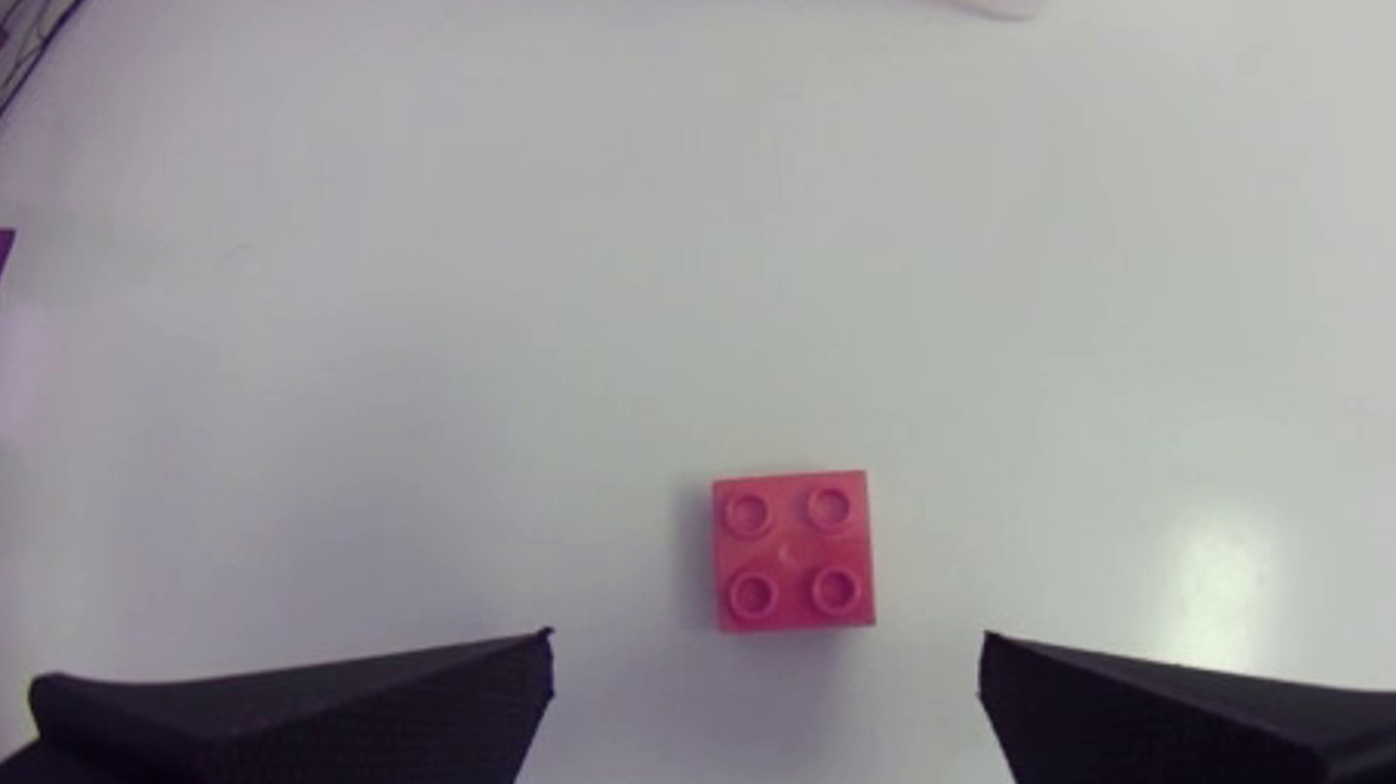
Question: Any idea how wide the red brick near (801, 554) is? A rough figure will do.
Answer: It measures about 3 cm.

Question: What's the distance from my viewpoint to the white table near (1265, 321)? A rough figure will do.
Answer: I'd say 16 cm.

